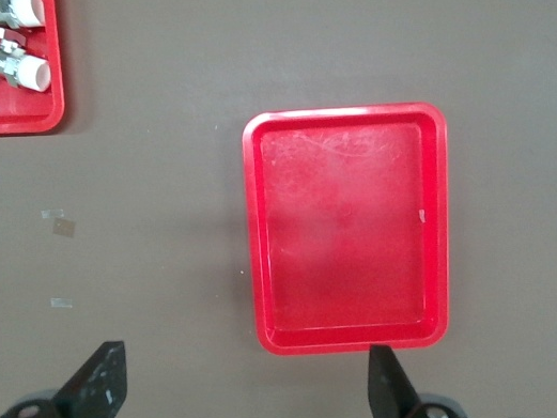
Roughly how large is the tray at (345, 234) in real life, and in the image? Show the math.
Actual span: about 33.1 cm
Opposite edges: (342, 108), (358, 351)
Span in pixels = sqrt((358 - 342)^2 + (351 - 108)^2) = 244 px
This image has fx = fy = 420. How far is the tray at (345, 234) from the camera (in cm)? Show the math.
Depth = focal length * actual span / span in pixels = 420 * 33.1 / 244 = 57.0 cm
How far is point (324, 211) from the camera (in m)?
0.574
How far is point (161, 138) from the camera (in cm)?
56.4
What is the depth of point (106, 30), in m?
0.545
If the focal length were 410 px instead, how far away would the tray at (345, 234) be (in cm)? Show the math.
Depth = focal length * actual span / span in pixels = 410 * 33.1 / 244 = 55.6 cm
